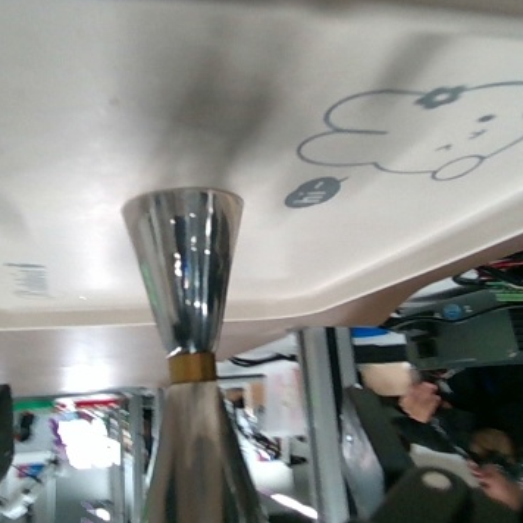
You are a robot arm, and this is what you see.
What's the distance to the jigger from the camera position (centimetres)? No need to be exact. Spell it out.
Fifteen centimetres

